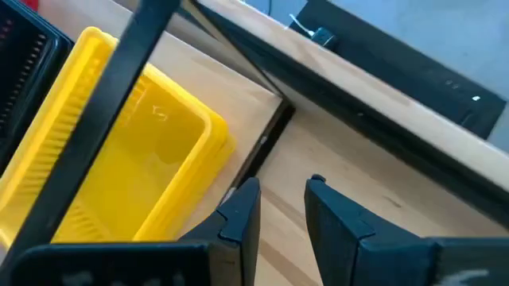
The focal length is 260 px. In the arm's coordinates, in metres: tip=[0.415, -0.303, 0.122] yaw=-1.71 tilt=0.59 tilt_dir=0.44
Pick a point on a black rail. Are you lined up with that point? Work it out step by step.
Black rail: pixel (368, 121)
Spot straight below the gripper: (321, 181)
Gap right in the image ~ 0.040 m
Gap up in the image ~ 0.048 m
Image right, in the arm's axes = (cos(yaw), sin(yaw)) = (cos(-1.71), sin(-1.71)) = (-0.139, -0.990)
Image up, in the arm's axes = (-sin(yaw), cos(yaw)) = (0.990, -0.139)
Move = gap right * image right + gap up * image up = 0.040 * (-0.139, -0.990) + 0.048 * (0.990, -0.139) = (0.042, -0.046) m
Goal = tip + move = (0.415, -0.303) + (0.042, -0.046) = (0.457, -0.349) m
Distance to move = sqrt(0.042**2 + (-0.046)**2) = 0.062 m
Lined up (within 0.02 m)? 0.062 >= 0.02, so no
